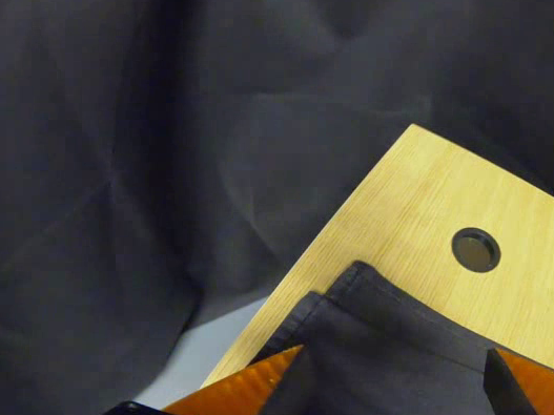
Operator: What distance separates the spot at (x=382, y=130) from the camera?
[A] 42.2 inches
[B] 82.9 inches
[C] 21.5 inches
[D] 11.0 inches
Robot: C
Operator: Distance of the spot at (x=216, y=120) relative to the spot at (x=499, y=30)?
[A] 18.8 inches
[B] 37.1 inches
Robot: A
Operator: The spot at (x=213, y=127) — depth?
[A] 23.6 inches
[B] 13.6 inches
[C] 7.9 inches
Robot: A
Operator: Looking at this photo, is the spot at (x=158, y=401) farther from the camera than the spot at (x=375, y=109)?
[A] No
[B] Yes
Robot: B
